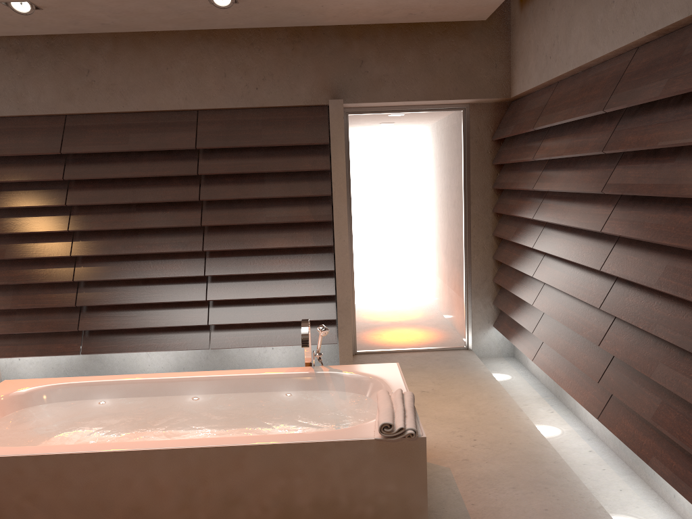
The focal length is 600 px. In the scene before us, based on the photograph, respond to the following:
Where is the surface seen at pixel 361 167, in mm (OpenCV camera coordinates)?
(127, -733, 4795)

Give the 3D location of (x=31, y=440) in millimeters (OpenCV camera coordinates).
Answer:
(-1307, 751, 2489)

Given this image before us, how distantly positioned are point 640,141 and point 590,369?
122 centimetres

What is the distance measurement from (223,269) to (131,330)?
0.88 metres

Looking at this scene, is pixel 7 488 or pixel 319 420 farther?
pixel 319 420

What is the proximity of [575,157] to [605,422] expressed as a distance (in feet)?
4.78

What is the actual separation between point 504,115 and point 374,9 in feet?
4.90

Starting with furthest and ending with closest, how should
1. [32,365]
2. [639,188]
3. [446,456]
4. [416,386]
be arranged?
[32,365] → [416,386] → [446,456] → [639,188]

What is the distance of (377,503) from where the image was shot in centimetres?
222

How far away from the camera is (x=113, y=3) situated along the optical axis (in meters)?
3.47

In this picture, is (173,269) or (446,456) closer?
(446,456)

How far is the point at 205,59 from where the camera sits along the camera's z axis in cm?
438

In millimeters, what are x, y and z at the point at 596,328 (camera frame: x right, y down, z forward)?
(1277, 350, 3057)

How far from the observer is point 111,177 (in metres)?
4.40

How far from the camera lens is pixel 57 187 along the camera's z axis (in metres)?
4.47

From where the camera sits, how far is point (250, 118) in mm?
4483

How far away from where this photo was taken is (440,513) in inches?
102

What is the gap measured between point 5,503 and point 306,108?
323 cm

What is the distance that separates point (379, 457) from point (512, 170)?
2.90 meters

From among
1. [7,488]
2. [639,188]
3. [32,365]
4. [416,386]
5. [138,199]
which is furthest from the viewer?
[32,365]

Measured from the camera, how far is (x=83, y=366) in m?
4.76

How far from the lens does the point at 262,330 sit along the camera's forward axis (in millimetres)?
4638

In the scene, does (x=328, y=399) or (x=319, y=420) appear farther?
(x=328, y=399)
